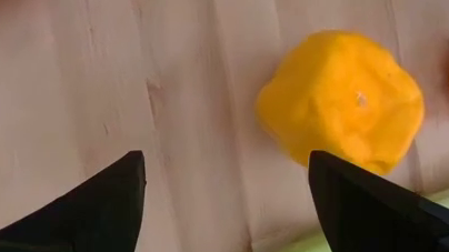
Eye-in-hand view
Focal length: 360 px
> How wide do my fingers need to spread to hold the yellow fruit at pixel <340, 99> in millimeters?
About 75 millimeters.
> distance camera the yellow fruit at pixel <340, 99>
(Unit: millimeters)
About 165 millimeters.
